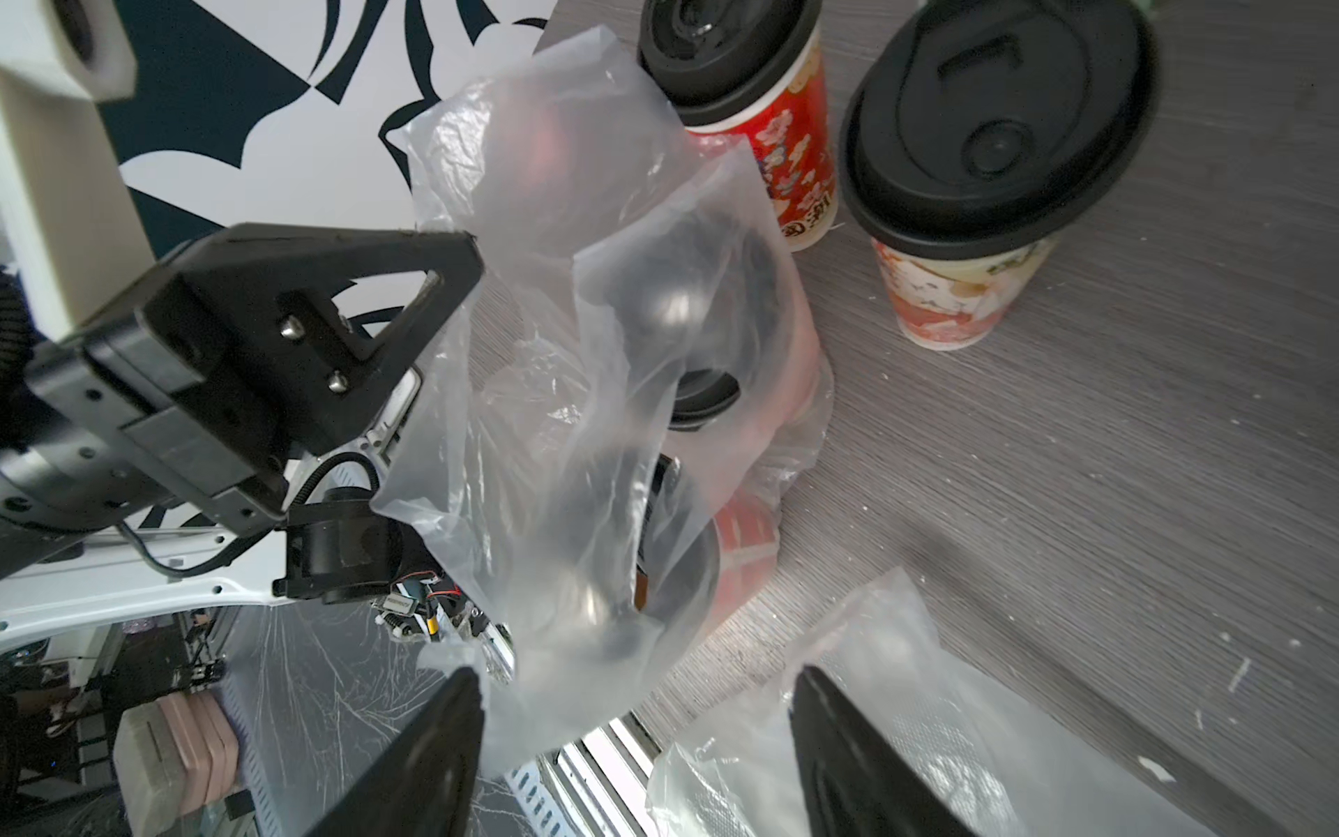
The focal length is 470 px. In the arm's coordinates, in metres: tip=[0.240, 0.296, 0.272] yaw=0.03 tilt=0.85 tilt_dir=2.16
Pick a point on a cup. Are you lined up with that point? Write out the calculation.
Cup: at (1001, 106)
Going straight down, the gripper lands at: (846, 585)
Gap right in the image ≈ 0.084 m
Gap up in the image ≈ 0.149 m
Image right, in the arm's axes = (cos(yaw), sin(yaw)) = (cos(0.03), sin(0.03)) = (1.000, 0.030)
Image up, in the arm's axes = (-sin(yaw), cos(yaw)) = (-0.030, 1.000)
Move = gap right × image right + gap up × image up = 0.084 × (1.000, 0.030) + 0.149 × (-0.030, 1.000) = (0.080, 0.152) m
Goal = tip + move = (0.240, 0.296) + (0.080, 0.152) = (0.320, 0.448) m
Distance to move = √(0.080² + 0.152²) = 0.172 m
Lined up (within 0.02 m)? 0.172 ≥ 0.02, so no
